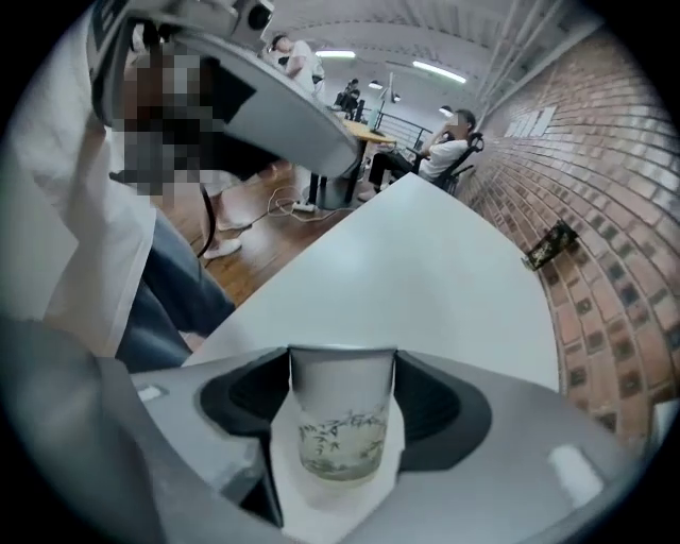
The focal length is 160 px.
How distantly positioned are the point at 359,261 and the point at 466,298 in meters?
0.19

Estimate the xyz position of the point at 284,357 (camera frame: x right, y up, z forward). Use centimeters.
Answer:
(-3.3, -5.0, 8.2)

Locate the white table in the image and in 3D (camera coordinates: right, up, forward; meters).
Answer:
(445,266), at (0.188, 0.008, 0.258)

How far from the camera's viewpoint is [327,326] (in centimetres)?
16.7

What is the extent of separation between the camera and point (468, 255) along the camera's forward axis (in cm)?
29.5

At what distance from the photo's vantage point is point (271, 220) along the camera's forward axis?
144.6 centimetres

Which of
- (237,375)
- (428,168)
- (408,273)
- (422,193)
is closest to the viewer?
(237,375)

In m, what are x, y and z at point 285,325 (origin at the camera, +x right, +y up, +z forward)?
(-0.059, -0.058, 0.159)

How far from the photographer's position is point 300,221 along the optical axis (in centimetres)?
151.4

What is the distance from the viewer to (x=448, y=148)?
1065mm

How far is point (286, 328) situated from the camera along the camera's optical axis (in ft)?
0.52

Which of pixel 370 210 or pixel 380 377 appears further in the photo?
pixel 370 210

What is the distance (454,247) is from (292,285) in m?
0.33

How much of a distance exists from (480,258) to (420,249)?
0.599ft

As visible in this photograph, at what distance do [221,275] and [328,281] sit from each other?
1250 mm

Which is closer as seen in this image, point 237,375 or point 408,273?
point 237,375

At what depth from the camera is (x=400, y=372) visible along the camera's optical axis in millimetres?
77

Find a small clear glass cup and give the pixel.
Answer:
[340,425]

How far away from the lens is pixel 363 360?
3.17 inches
